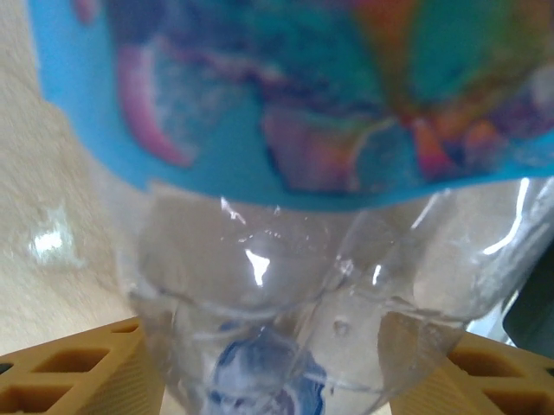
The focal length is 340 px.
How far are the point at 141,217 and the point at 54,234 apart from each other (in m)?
0.025

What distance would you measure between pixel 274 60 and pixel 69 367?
7.7cm

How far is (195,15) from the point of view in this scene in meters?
0.063

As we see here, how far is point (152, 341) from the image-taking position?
78mm

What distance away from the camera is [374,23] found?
2.50 inches

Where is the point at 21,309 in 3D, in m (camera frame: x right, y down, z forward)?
(-0.077, 0.032, 0.103)

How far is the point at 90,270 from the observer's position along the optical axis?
9.5 centimetres

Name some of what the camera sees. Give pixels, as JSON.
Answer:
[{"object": "clear plastic bottle", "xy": [286, 172]}]

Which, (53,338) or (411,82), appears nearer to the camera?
(411,82)

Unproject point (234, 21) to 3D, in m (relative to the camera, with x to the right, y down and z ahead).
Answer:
(-0.008, -0.034, 0.063)

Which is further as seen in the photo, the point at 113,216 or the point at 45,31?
the point at 113,216

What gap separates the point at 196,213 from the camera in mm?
83

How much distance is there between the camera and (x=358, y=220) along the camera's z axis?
82mm

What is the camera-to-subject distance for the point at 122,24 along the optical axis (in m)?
0.064

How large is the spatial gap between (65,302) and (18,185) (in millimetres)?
39

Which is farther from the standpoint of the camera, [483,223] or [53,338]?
[53,338]

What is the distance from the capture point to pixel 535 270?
0.100 meters

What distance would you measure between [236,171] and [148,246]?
0.101ft
